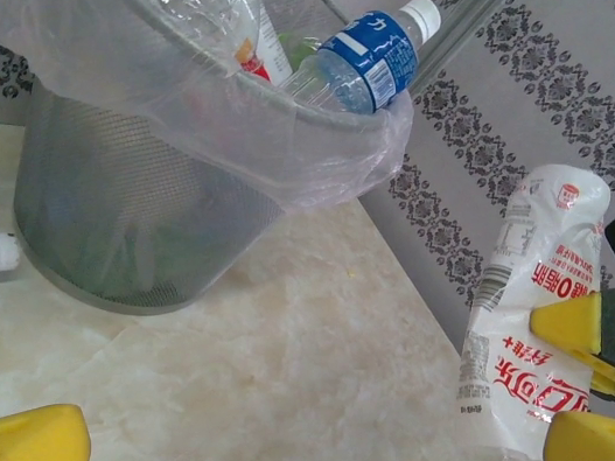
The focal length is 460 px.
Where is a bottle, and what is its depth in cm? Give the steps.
Position in the image: (365, 64)
Edge pixels: (344, 29), (398, 92)
Size in the image = sqrt((398 - 344)^2 + (92 - 29)^2) = 83 px
True size: about 5.7 cm
Distance = focal length * true size / size in the image = 460 * 5.7 / 83 = 31.6 cm
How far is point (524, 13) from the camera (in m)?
0.642
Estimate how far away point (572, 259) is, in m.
0.272
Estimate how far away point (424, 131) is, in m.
0.770
